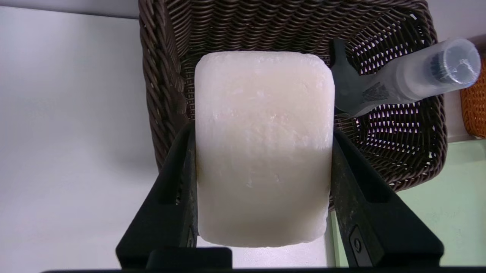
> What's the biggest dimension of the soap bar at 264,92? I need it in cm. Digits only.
9.0
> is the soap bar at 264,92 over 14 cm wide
no
